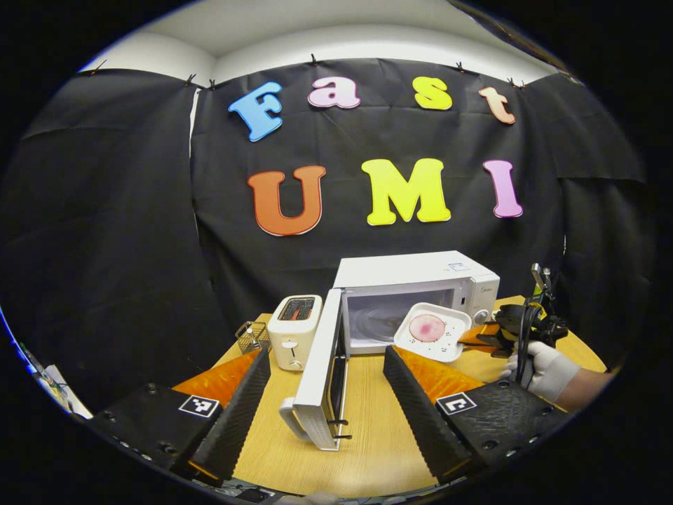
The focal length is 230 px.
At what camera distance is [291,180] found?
79.1cm

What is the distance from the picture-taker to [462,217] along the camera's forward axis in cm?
78.1

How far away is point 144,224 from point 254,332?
0.572 meters

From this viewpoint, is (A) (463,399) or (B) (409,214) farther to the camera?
(B) (409,214)

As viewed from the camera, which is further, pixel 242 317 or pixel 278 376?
pixel 242 317

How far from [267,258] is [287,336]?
17.51 inches

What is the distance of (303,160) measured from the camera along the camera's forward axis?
0.781 m

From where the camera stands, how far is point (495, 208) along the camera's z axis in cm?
74.4

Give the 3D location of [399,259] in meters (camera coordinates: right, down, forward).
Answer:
(0.188, 0.022, 0.645)

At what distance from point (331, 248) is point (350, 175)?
31.8 centimetres

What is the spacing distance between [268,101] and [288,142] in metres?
0.268

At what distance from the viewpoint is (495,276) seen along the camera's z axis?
1.356ft

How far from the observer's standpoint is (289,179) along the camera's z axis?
790 mm

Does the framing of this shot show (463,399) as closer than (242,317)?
Yes

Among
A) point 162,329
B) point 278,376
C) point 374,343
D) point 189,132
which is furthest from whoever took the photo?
point 189,132

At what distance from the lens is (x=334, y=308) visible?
374 mm

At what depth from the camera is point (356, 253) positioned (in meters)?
0.828

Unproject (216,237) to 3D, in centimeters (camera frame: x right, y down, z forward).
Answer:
(-47.7, -7.0, 79.9)

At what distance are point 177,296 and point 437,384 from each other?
87.4cm

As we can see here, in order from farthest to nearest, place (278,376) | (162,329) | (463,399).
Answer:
1. (162,329)
2. (278,376)
3. (463,399)

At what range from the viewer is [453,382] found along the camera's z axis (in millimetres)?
85

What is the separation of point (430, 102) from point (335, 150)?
1.684 ft

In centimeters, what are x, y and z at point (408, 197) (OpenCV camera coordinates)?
(27.2, -23.7, 79.5)
